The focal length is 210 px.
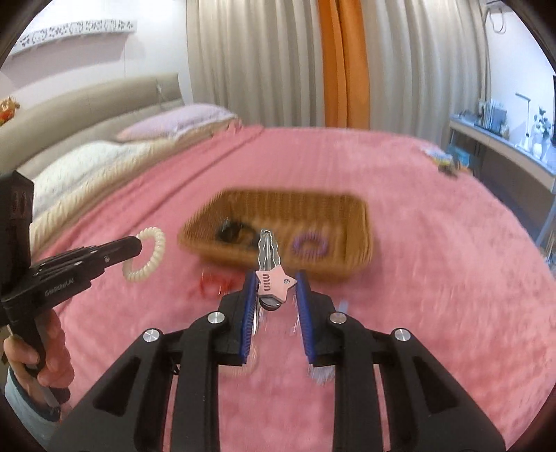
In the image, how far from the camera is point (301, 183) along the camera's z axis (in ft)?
1.866

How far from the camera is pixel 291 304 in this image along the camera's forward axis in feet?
0.874

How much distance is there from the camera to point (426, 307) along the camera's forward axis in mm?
226

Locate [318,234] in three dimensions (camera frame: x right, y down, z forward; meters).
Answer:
(0.070, 0.015, 0.364)

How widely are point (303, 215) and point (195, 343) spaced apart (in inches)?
13.97

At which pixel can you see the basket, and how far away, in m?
(358, 222), 0.325 m

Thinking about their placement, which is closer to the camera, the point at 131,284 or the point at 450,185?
the point at 131,284

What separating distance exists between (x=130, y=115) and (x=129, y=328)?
1431 mm

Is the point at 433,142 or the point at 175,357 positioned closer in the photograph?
the point at 175,357

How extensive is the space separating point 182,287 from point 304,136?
1027 millimetres

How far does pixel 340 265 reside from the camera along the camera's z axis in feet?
0.781

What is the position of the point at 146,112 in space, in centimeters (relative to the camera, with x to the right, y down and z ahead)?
(-94.3, -82.0, 117.7)

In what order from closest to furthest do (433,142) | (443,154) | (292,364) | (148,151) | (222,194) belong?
1. (292,364)
2. (222,194)
3. (148,151)
4. (443,154)
5. (433,142)

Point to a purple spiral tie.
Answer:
(309,243)

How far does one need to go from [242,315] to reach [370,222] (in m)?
0.262

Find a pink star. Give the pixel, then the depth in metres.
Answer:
[274, 283], 0.114 metres

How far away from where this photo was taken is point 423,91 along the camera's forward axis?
130.7cm

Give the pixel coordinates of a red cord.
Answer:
(212,283)

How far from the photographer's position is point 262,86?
66.98 inches

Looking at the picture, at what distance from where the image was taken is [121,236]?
0.409 m

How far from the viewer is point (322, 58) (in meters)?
1.425
